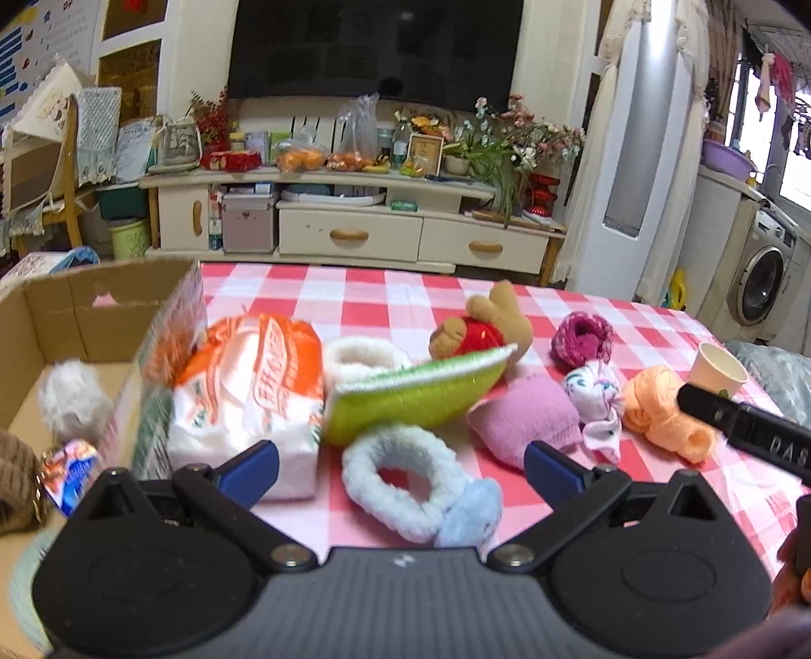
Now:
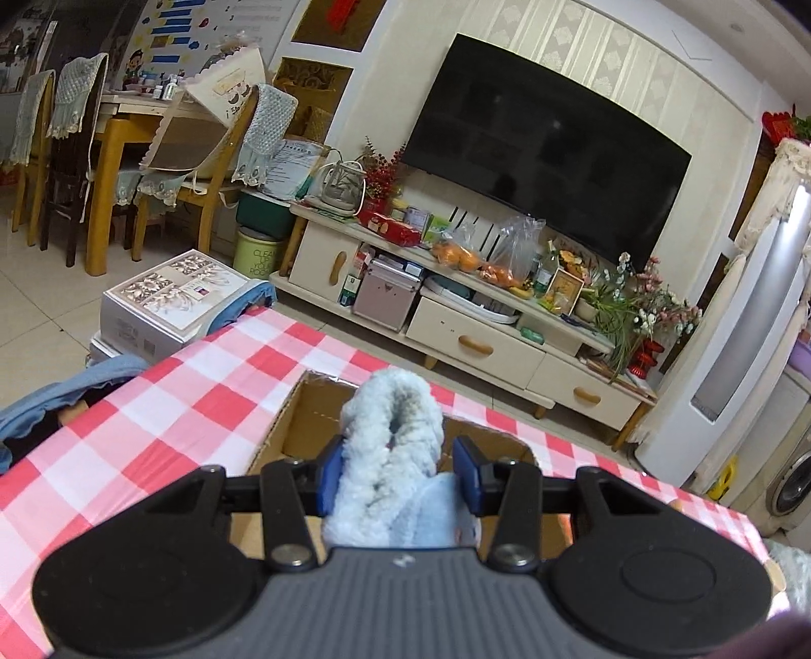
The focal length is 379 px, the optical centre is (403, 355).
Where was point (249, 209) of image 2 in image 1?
[109, 203]
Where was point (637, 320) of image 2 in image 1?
[515, 157]
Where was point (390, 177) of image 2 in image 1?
[222, 117]
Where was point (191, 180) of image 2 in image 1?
[49, 203]
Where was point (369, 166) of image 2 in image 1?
[202, 115]
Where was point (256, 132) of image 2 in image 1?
[86, 133]
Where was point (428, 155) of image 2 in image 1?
[254, 81]
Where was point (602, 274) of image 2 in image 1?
[464, 126]
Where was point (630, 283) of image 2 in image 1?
[498, 126]
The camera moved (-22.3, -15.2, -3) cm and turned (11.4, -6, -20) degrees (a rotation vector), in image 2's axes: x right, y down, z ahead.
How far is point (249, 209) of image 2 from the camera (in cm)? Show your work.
Same point in image 1: (109, 203)
Lens distortion: too large to triangulate
Depth by eye: about 150.0 cm
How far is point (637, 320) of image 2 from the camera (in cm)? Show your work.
Same point in image 1: (515, 157)
Lens distortion: too large to triangulate
Depth by eye: about 141.7 cm
